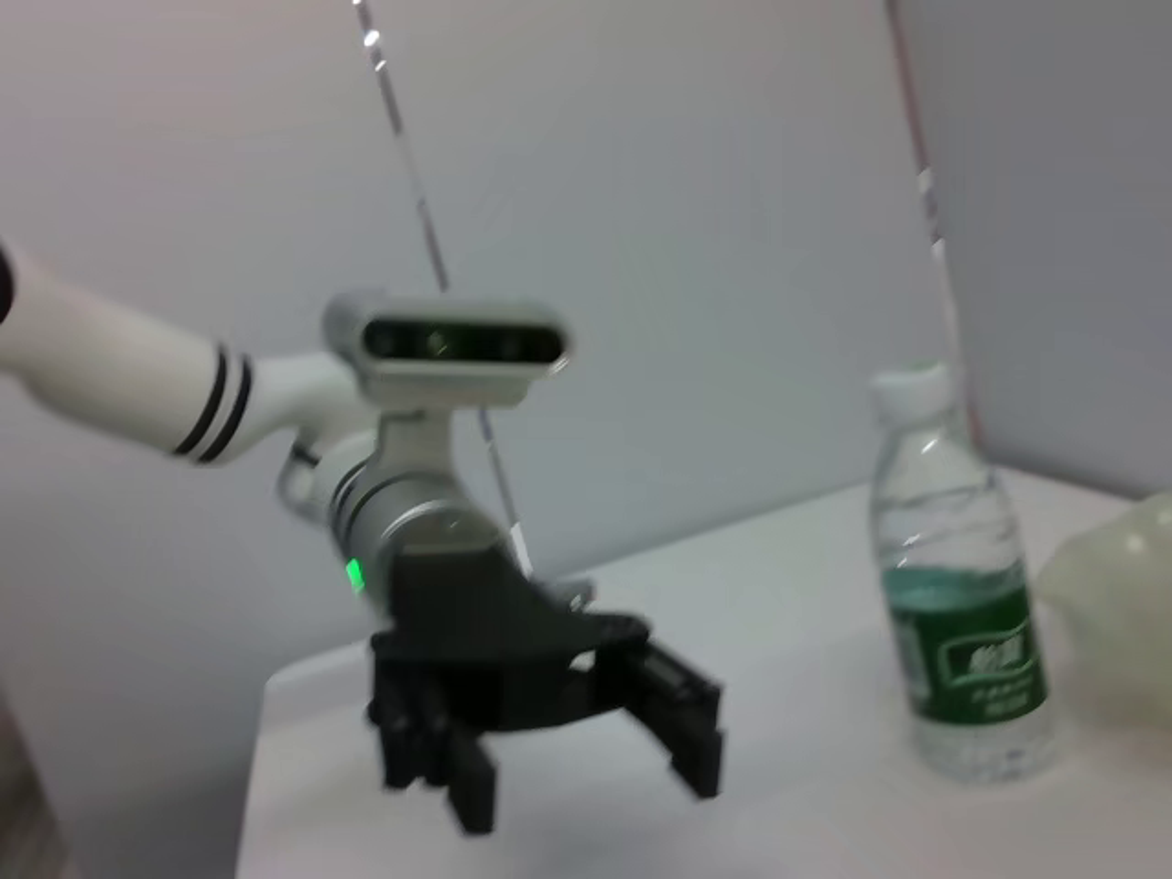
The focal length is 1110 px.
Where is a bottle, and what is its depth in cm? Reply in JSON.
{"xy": [942, 517], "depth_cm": 45.1}
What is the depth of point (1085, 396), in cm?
78.4
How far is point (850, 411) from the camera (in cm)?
93.2
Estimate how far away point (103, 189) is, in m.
0.801
